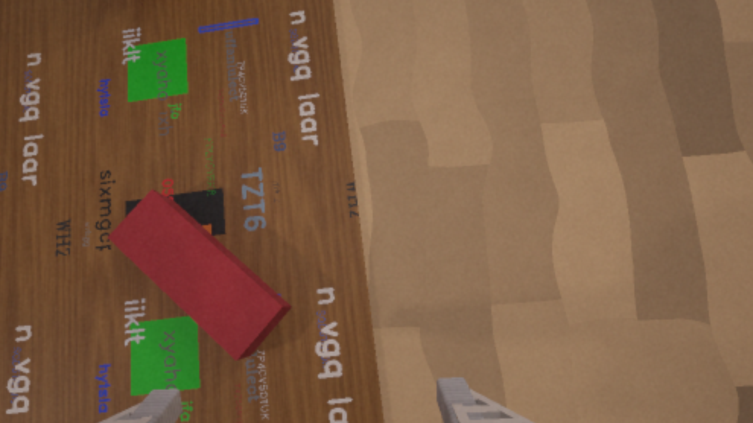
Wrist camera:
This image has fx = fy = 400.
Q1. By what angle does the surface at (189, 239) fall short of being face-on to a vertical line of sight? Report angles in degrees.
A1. 0

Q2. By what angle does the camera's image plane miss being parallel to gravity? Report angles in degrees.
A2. 76

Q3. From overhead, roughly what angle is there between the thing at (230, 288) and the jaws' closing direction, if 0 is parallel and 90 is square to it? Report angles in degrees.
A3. 42

